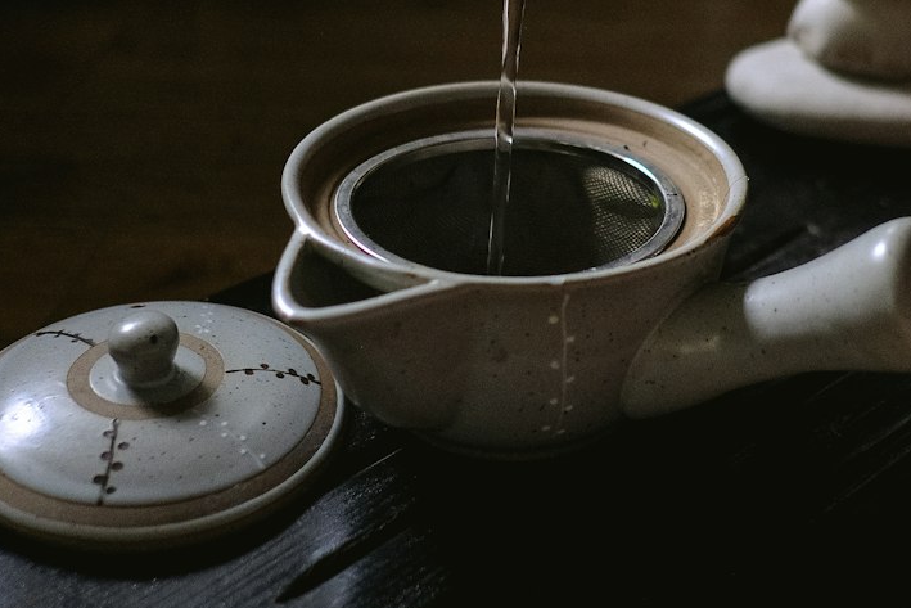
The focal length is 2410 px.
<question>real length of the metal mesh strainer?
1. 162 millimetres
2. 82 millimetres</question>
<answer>2</answer>
